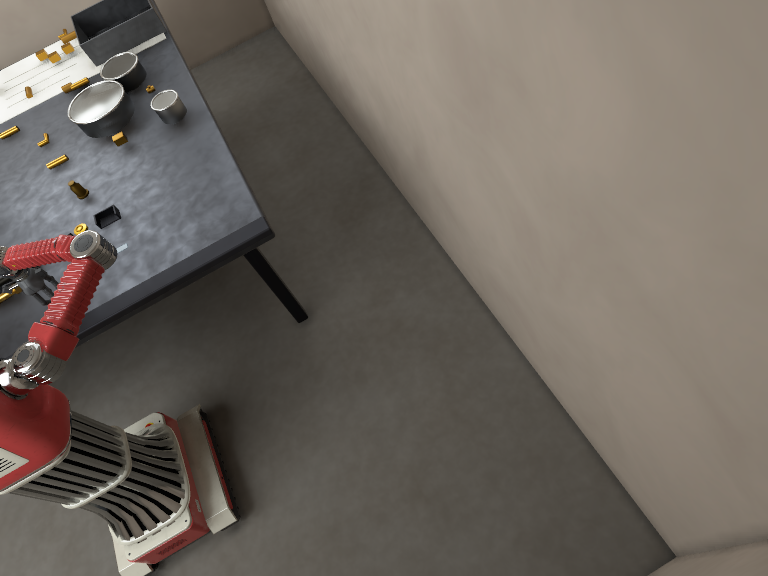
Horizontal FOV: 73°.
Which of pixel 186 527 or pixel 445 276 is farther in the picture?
pixel 445 276

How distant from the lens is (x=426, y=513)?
6.654ft

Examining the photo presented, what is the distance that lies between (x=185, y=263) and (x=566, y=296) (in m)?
1.268

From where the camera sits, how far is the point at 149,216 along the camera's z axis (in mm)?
2039

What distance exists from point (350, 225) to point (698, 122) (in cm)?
218.1

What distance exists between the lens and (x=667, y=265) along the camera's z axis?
0.959 m

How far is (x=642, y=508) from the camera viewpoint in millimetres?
1860

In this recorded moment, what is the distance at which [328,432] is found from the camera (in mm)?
2271

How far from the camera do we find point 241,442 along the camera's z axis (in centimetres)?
233.3

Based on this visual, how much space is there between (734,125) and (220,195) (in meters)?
1.730

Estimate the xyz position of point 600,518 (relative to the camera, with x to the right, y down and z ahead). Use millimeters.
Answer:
(786, 837, 1896)

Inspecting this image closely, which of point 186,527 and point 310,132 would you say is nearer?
point 186,527

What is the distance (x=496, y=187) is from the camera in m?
1.529

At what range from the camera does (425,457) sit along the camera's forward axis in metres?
2.132

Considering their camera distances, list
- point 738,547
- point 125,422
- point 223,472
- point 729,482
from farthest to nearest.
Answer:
point 125,422 > point 223,472 > point 738,547 > point 729,482

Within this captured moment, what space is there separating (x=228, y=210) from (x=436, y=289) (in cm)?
104.0

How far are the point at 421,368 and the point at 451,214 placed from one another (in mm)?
694

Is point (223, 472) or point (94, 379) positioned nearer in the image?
point (223, 472)

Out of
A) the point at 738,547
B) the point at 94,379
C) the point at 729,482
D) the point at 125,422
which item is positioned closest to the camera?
the point at 729,482

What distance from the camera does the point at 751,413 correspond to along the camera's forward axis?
96.1cm

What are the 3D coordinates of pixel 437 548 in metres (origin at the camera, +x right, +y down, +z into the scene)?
(0.201, 0.977, 1.960)

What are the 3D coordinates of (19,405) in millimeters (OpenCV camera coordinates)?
(-980, 316, 1405)

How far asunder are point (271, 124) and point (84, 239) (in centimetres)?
203.1
